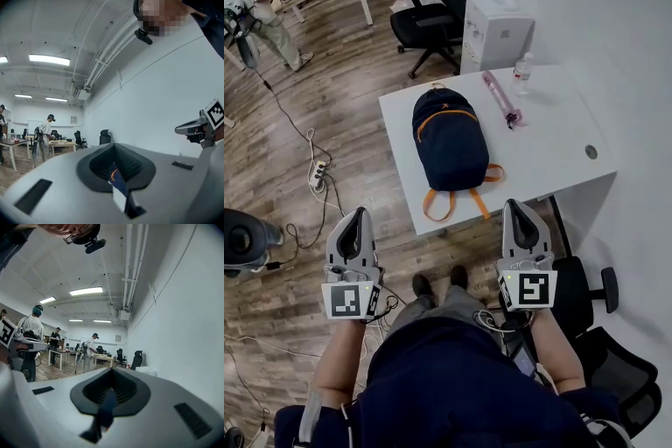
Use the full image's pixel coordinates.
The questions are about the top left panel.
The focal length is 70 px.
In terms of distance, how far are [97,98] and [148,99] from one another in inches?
86.98

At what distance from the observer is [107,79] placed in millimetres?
2160

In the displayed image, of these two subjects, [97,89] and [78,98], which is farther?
[78,98]

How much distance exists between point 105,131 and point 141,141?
3.250 feet

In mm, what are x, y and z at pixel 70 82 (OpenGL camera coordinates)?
(-2065, 1470, -2827)

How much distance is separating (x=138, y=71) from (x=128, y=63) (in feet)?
1.345

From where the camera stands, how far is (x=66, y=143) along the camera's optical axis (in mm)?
1869

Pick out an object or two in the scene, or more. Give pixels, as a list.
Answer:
- backpack [39,134]

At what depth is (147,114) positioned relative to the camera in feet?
3.205

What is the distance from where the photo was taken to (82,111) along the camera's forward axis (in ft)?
16.636

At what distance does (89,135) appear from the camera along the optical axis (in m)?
3.408

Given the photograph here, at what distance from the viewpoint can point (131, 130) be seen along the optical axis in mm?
1216

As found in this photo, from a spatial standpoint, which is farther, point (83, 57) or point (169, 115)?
point (83, 57)

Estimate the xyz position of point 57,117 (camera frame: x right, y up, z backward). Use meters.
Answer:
(-3.844, -0.387, -3.860)

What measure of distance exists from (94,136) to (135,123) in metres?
2.242

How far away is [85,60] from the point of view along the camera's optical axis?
2.018 m

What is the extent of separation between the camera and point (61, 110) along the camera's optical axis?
409.3 cm
